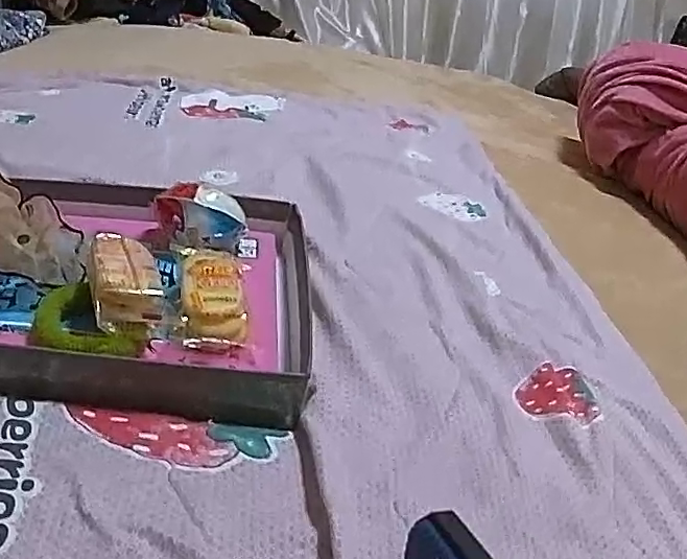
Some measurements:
### Find which of the tray at (45, 380) and the tan blanket at (619, 273) lies farther from the camera.
The tan blanket.

### the depth at the point at (210, 329)?
36.4 cm.

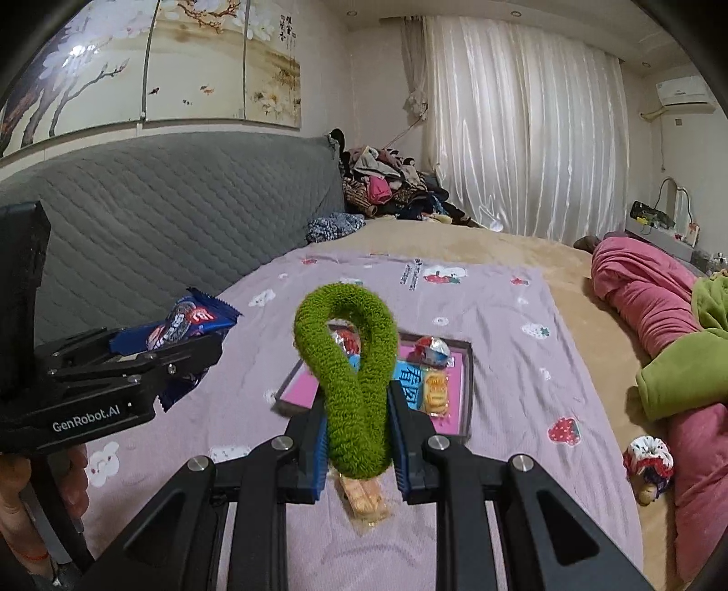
### Find which of the pink tray at (448, 418) and the fuzzy green scrunchie at (351, 377) lies farther from the camera.
The pink tray.

### the depth at the strawberry-print sheet at (501, 318)?
61.5 cm.

